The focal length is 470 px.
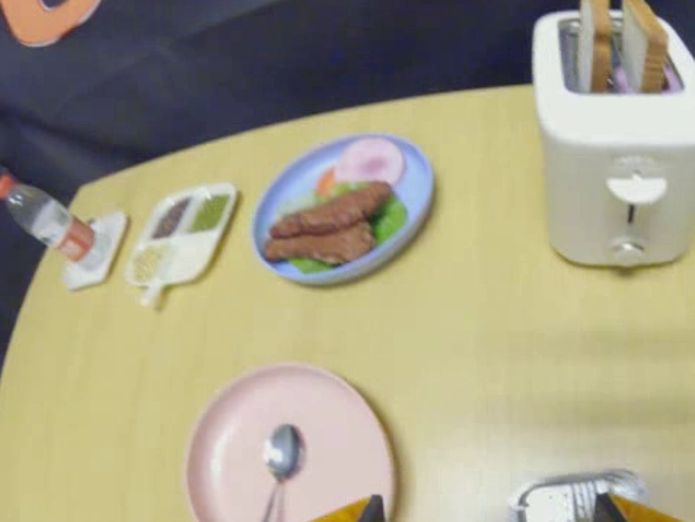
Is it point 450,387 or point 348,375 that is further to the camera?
point 348,375

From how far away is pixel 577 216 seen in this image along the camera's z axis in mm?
311

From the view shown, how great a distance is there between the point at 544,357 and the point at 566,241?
0.362 ft

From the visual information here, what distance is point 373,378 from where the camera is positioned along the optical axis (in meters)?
0.387

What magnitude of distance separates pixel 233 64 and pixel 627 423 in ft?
2.507

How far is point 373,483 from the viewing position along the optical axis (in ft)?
1.065

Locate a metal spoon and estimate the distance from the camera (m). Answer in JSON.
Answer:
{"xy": [280, 470], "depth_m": 0.357}

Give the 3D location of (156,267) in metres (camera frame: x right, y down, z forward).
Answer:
(-0.252, 0.003, 0.573)

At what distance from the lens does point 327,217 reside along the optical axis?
1.529 feet

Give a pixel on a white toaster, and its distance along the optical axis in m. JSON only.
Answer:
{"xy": [627, 158], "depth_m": 0.249}

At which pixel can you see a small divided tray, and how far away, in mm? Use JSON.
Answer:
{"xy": [182, 234], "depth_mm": 588}

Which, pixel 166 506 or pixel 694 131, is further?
pixel 166 506

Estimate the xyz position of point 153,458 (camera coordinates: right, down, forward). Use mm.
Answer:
(-229, 226, 435)

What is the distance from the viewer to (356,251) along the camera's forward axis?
0.430 metres

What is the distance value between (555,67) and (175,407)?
0.504 m

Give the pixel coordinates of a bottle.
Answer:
(42, 213)

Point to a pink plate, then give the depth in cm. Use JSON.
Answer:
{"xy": [325, 429], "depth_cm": 36.9}

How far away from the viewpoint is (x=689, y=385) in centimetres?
27.0

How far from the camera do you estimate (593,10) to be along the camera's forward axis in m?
0.263

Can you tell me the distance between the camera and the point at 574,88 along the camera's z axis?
31.8 centimetres

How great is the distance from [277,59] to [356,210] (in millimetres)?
395

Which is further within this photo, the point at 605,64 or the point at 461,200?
the point at 461,200
